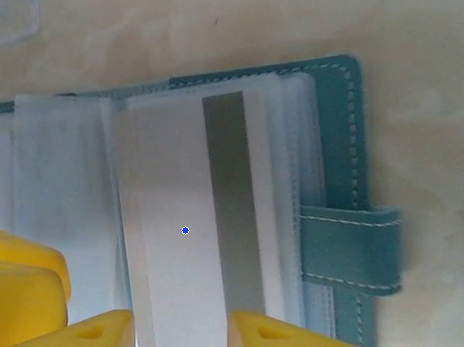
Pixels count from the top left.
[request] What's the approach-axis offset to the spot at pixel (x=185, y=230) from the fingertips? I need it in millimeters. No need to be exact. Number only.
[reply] 48
